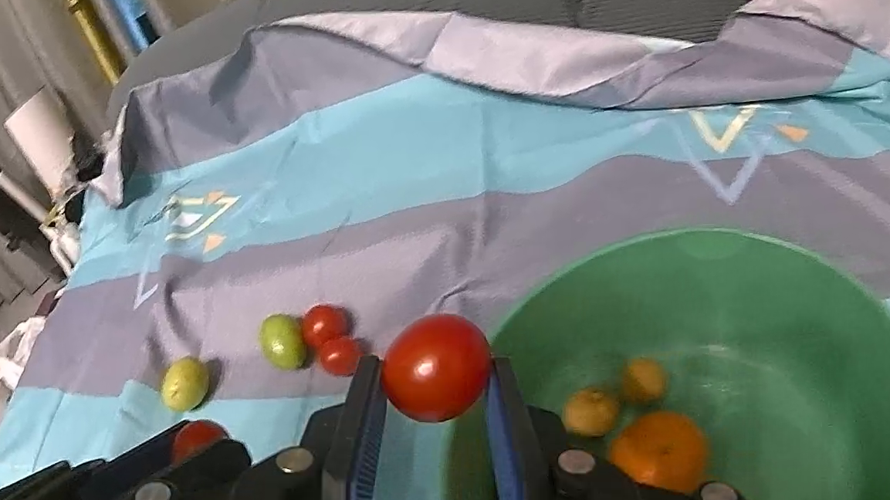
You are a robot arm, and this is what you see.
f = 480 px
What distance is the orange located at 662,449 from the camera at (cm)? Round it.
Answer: Approximately 17 cm.
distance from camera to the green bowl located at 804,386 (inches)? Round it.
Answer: Approximately 7 in.
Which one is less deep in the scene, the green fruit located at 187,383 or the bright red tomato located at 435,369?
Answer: The bright red tomato.
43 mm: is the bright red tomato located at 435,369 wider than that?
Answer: No.
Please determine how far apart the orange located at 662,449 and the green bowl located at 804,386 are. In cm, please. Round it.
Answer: Approximately 10 cm.
